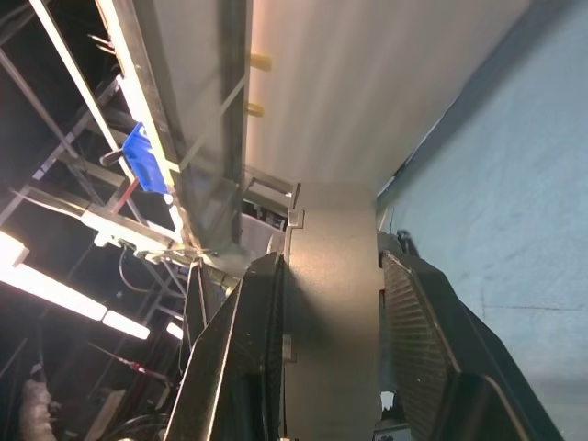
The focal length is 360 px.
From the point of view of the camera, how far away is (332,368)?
88 millimetres

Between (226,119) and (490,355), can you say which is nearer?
(490,355)

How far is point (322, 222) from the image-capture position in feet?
0.34

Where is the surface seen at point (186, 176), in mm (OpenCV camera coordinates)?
(-194, -81, 679)

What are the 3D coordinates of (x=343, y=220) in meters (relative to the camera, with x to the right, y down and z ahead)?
(0.015, 0.000, 0.103)

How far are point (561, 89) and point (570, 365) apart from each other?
0.25m

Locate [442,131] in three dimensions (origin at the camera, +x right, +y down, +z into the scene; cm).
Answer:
(27.3, -15.9, 65.0)

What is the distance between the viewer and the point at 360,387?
8.7cm

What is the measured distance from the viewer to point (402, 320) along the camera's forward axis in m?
0.08

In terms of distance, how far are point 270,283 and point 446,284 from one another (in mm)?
37

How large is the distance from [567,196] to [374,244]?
0.781 ft

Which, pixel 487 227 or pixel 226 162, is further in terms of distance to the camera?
pixel 226 162

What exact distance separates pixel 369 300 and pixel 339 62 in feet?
2.19

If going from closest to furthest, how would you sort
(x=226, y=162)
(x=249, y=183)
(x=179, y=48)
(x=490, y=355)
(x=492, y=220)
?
(x=490, y=355) → (x=492, y=220) → (x=179, y=48) → (x=226, y=162) → (x=249, y=183)

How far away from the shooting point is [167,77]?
48.3 centimetres

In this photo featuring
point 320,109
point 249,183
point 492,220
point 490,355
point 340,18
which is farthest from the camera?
point 249,183

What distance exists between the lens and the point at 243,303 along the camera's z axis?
0.241 feet

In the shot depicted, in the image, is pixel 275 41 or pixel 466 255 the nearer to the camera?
pixel 466 255

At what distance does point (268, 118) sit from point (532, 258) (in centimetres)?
68.8

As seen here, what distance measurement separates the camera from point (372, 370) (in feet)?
0.29

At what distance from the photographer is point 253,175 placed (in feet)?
3.55

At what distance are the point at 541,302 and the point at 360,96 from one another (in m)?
0.57

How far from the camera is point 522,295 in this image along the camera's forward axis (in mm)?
262
